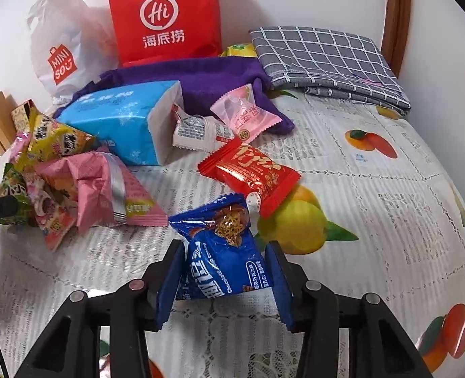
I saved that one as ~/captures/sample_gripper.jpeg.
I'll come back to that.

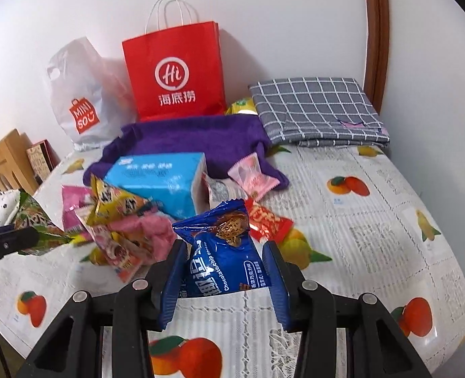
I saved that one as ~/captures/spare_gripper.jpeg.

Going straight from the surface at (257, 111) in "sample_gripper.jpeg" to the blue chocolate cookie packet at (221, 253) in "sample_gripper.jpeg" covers 15.1 cm.
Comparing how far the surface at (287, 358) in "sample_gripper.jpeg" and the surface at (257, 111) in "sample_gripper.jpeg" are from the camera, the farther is the surface at (257, 111) in "sample_gripper.jpeg".
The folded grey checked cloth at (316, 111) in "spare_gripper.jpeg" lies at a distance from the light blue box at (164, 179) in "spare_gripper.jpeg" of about 40.4 cm.
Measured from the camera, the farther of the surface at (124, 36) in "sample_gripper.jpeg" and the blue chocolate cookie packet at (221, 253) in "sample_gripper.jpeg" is the surface at (124, 36) in "sample_gripper.jpeg".
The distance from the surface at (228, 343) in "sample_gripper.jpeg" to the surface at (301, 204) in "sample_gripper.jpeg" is 11.5 cm.
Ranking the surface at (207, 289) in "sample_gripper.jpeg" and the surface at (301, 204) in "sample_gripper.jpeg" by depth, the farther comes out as the surface at (301, 204) in "sample_gripper.jpeg".
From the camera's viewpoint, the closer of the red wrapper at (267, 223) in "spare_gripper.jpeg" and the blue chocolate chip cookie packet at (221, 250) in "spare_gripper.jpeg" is the blue chocolate chip cookie packet.
